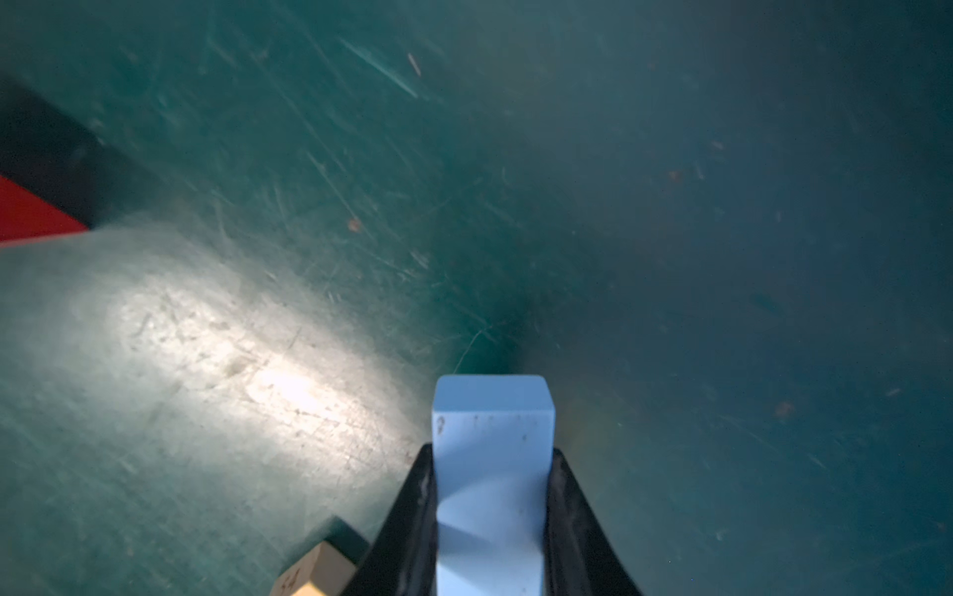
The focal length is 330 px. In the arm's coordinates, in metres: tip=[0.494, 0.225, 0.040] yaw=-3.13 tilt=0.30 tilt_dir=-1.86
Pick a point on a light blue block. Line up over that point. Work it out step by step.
Light blue block: at (492, 408)
Where the gripper would land: (491, 484)
Gap right in the picture: about -0.002 m
Gap up in the picture: about 0.027 m
Picture right, in the arm's axes = (cos(yaw), sin(yaw)) = (cos(-3.13), sin(-3.13)) = (-1.000, -0.012)
Picture up, in the arm's axes = (-sin(yaw), cos(yaw)) = (0.012, -1.000)
Move = gap right * picture right + gap up * picture up = -0.002 * (-1.000, -0.012) + 0.027 * (0.012, -1.000) = (0.002, -0.027) m
Goal = tip + move = (0.494, 0.225) + (0.002, -0.027) = (0.496, 0.198) m
Length of the move = sqrt(0.002^2 + (-0.027)^2) = 0.027 m
Already lined up (within 0.02 m)? 0.027 >= 0.02, so no
